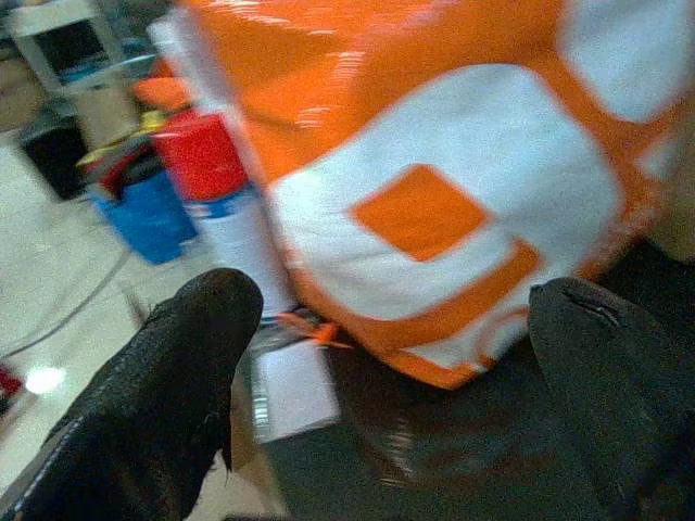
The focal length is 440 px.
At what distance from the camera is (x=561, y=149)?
23.9 cm

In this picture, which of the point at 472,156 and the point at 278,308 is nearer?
the point at 472,156

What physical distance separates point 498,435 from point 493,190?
16.9cm

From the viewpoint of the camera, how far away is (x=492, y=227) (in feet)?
0.814

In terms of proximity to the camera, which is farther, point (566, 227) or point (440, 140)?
point (566, 227)

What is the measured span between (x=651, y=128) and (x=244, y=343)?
294mm

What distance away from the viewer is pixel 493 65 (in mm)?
201

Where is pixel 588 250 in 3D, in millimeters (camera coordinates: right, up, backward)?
(166, 9, -305)

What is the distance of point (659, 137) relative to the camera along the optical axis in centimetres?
28.7

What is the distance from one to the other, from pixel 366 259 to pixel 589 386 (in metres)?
0.178

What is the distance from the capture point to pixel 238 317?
0.301ft

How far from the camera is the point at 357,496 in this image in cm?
28.5

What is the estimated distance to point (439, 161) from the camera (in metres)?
0.219

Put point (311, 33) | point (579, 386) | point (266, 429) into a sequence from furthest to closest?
point (266, 429) > point (311, 33) > point (579, 386)

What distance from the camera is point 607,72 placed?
0.740 feet

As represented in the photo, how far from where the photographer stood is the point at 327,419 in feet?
1.064

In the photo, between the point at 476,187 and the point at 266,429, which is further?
the point at 266,429

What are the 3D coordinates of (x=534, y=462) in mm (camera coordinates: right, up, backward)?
(118, -129, -280)

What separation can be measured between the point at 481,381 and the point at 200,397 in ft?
0.949

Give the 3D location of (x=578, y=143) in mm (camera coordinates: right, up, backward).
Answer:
(126, 66, -242)

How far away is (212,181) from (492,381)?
247mm

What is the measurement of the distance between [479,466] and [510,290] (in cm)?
11.7

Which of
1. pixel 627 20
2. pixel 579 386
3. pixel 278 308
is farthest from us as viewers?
pixel 278 308
